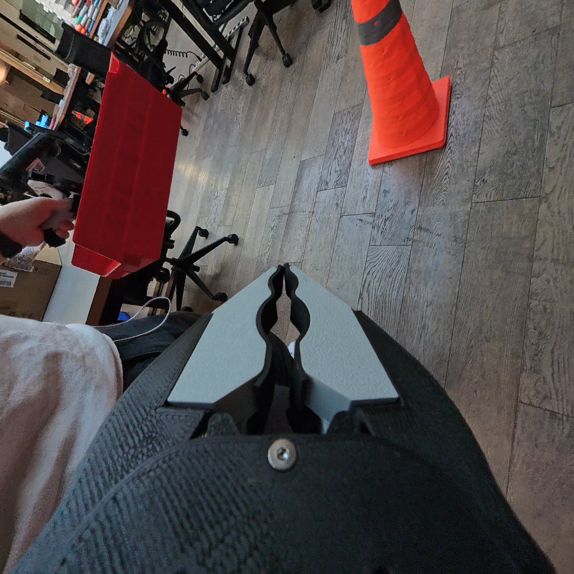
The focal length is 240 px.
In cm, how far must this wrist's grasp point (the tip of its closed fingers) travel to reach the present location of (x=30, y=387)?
27.4

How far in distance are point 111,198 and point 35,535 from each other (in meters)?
0.336

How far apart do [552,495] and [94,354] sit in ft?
3.369

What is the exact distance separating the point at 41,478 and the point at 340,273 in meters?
1.015

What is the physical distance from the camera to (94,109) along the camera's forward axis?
3.411m

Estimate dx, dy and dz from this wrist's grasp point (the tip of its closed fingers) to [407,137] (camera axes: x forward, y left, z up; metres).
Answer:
(0.802, -0.481, 0.578)

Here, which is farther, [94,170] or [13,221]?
[13,221]

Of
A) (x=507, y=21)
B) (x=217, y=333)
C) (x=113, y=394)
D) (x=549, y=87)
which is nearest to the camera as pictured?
(x=217, y=333)

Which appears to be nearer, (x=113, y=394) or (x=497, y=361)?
(x=113, y=394)

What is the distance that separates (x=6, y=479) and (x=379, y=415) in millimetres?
288

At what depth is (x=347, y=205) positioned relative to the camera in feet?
3.724

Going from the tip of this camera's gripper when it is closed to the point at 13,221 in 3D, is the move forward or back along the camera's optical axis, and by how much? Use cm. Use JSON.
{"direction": "forward", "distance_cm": 23.0}

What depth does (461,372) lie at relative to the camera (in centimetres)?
75.1

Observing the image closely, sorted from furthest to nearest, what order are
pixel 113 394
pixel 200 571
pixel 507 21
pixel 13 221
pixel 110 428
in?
pixel 507 21 → pixel 13 221 → pixel 113 394 → pixel 110 428 → pixel 200 571

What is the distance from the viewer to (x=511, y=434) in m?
0.657

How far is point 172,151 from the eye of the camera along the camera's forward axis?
38.8cm

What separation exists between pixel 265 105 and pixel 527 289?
1874mm

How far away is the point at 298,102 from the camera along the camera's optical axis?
1513mm

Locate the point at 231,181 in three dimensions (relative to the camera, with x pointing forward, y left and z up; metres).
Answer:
(1.790, 0.410, 0.783)

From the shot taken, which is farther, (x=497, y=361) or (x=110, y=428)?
(x=497, y=361)

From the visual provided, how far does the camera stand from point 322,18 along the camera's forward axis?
154.7 cm

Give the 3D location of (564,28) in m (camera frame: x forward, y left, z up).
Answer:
(0.780, -0.899, 0.837)

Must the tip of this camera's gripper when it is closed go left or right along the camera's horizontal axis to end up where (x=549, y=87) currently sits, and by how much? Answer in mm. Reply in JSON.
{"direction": "right", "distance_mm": 841}

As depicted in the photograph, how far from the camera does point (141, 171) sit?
0.351 meters

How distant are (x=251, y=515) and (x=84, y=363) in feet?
1.038

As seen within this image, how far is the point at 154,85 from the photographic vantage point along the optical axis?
6.956 ft

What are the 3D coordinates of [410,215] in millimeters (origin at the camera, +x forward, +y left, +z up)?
(950, -489, 282)
